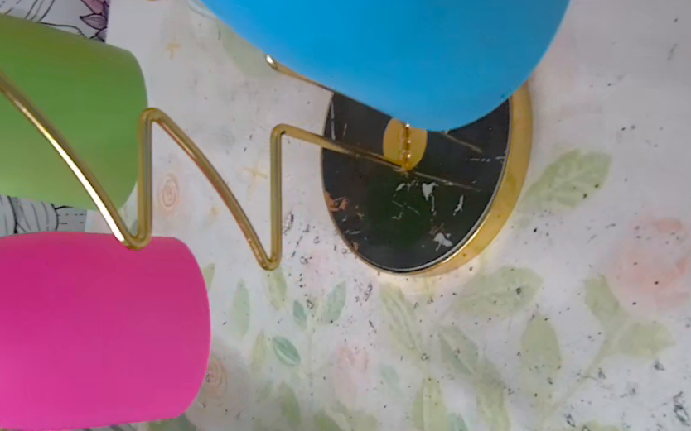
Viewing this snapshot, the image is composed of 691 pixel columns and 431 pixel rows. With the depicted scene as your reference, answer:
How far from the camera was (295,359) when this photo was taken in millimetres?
442

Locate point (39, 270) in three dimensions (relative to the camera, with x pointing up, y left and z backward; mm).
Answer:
(-22, 114, -241)

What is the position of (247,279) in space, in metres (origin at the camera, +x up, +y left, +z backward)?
(-0.054, 0.078, -0.495)

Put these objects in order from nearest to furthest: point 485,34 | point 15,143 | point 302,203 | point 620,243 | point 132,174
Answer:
point 485,34 < point 620,243 < point 15,143 < point 132,174 < point 302,203

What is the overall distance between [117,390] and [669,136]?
0.271m

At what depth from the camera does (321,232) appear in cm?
43.3

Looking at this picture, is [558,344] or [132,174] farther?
[132,174]

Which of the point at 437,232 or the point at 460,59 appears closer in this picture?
the point at 460,59

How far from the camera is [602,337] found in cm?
26.5

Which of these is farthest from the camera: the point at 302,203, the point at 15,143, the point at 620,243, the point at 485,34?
the point at 302,203

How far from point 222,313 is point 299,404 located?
0.124 meters

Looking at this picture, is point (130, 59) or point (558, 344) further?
point (130, 59)

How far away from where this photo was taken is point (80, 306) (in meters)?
0.241

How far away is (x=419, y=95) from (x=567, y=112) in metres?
0.176

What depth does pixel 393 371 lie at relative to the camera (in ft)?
1.207

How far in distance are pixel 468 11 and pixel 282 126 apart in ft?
1.033

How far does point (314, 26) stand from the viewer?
131mm

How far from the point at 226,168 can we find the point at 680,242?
1.281ft

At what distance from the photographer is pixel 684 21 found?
0.833 ft

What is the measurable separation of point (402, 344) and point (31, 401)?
203mm

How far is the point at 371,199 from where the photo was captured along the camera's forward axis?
368mm

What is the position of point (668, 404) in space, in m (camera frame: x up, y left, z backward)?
(-0.085, -0.156, -0.237)

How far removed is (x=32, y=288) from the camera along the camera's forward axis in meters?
0.236
